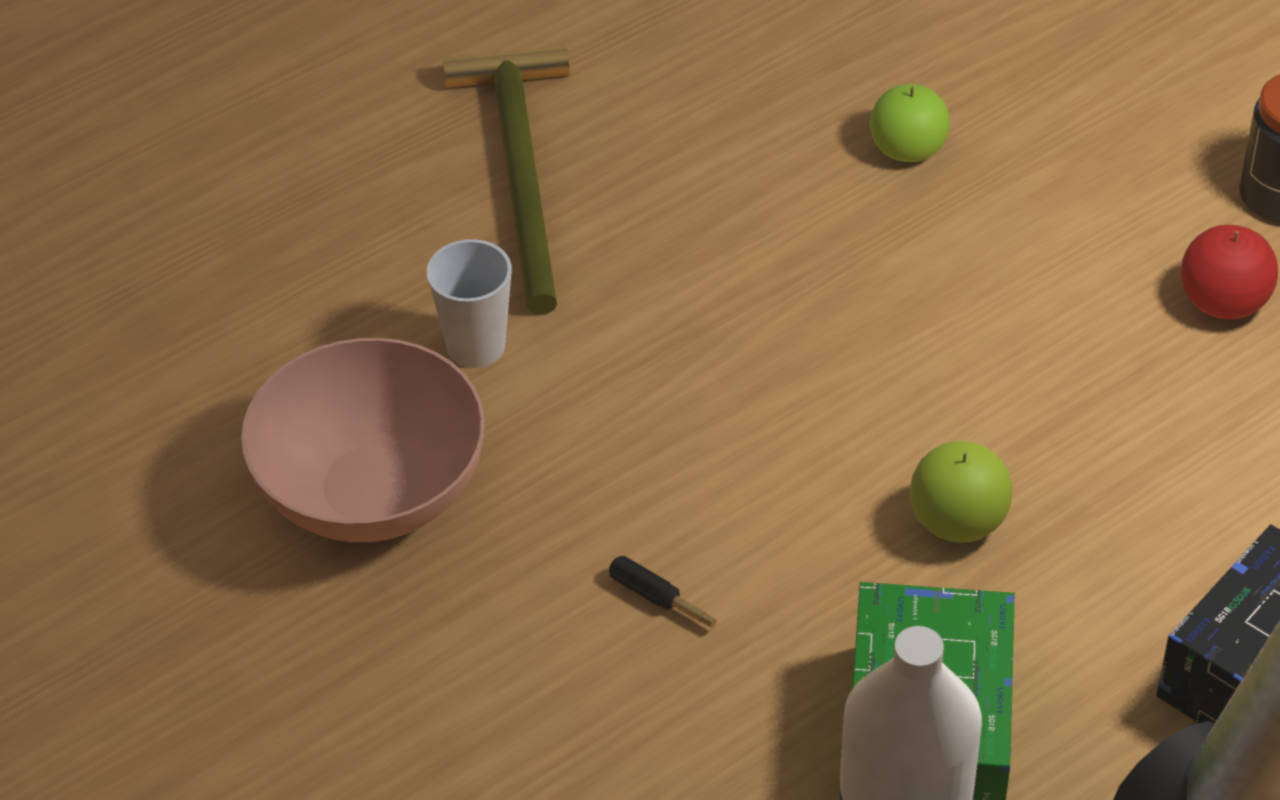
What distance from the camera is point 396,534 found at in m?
2.233

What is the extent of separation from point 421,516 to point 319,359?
0.592 feet

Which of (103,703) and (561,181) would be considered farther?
(561,181)

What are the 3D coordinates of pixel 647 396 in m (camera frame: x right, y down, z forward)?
(0.006, -0.003, 2.374)

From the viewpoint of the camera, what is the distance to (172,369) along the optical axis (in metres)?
2.403

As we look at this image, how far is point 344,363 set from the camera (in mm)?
2334

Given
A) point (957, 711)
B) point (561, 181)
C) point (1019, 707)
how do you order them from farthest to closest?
point (561, 181), point (1019, 707), point (957, 711)

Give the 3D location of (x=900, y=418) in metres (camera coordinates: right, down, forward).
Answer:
(0.208, 0.015, 2.354)

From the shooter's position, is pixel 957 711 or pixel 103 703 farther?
pixel 103 703

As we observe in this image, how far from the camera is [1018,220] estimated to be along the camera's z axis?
8.186 feet

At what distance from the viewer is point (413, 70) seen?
2631 mm

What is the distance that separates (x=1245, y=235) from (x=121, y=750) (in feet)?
3.208

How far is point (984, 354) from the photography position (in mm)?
2397

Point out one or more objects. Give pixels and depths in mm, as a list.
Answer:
- hammer [519, 151]: 2524 mm
- cup [471, 299]: 2323 mm

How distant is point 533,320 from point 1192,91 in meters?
0.631

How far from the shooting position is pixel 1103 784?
2125 mm

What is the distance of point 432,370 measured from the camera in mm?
2324

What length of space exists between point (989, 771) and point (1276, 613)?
253mm
